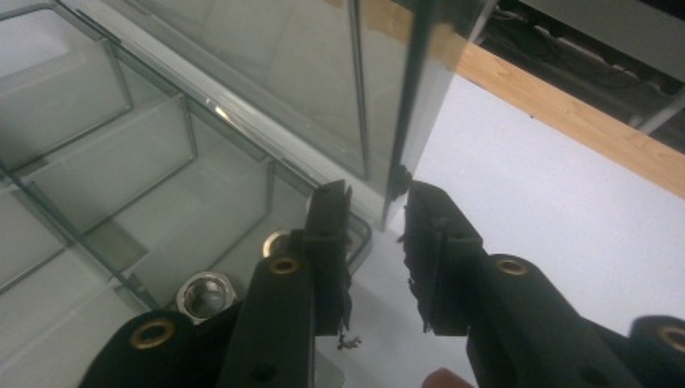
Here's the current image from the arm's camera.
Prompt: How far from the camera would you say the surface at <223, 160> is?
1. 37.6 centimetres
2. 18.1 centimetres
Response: 2

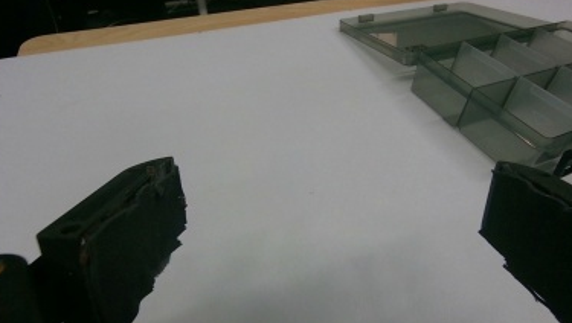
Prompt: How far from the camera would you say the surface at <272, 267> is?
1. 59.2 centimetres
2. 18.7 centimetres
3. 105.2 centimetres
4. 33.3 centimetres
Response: 2

